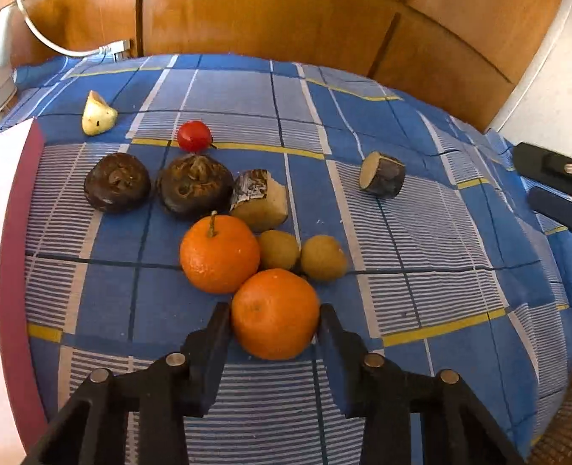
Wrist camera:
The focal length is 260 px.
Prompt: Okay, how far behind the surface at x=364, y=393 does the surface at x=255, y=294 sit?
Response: About 41 mm.

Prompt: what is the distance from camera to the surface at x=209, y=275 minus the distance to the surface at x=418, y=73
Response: About -267 mm.

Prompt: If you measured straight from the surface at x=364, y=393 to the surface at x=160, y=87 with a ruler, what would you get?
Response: About 309 mm.

